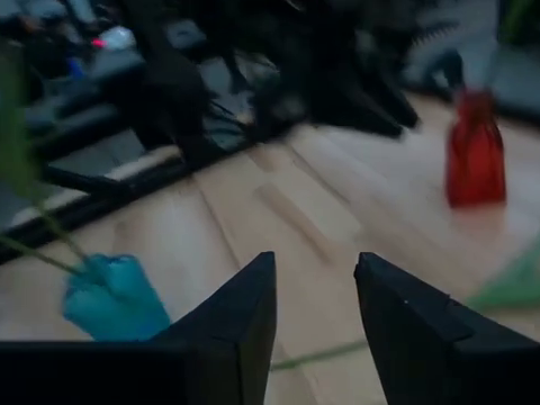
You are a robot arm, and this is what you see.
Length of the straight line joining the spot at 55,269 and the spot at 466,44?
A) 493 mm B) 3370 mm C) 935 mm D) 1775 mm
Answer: B
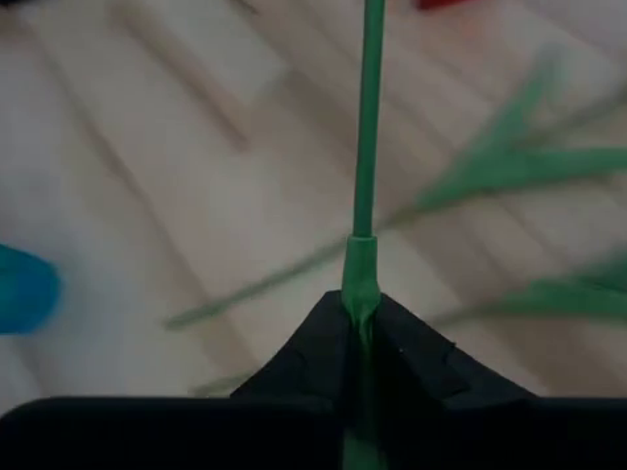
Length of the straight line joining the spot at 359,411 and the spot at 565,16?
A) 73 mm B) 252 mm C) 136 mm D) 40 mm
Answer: B
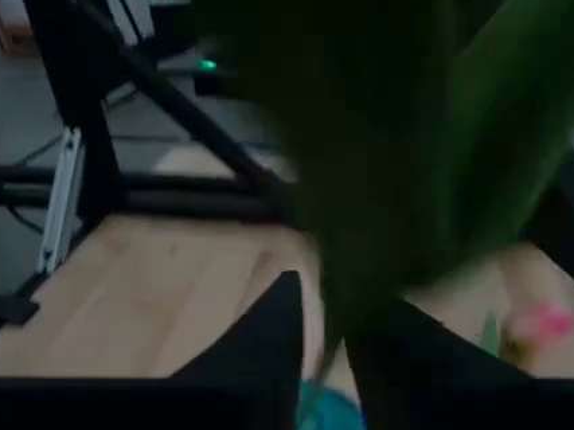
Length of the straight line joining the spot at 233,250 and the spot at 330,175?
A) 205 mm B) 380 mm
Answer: B
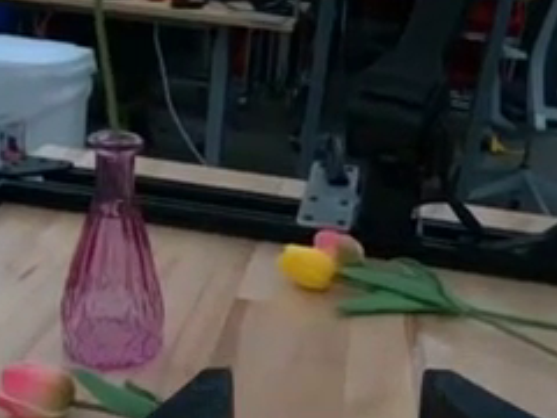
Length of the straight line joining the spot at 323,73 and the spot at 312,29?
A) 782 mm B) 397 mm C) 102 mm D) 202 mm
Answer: B
